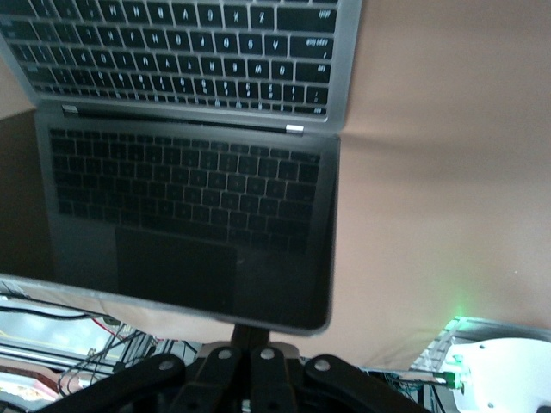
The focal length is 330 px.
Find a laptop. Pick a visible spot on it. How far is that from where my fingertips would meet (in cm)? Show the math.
Where the fingertips would meet: at (255, 329), depth ~ 16.4 cm
Laptop: at (190, 116), depth ~ 30.1 cm
Forward = object depth - fingertip depth = 30.1 - 16.4 = 13.7 cm
Right of the fingertips ~ -6.8 cm
Down from the fingertips ~ -14.3 cm
Total distance = sqrt(forward**2 + right**2 + down**2) = sqrt(13.7**2 + (-6.8)**2 + (-14.3)**2) = 20.9 cm
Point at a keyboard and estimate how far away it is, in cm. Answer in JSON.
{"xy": [219, 191], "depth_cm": 22.5}
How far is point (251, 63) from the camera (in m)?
0.26
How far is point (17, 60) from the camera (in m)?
0.29
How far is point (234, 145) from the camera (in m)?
0.28
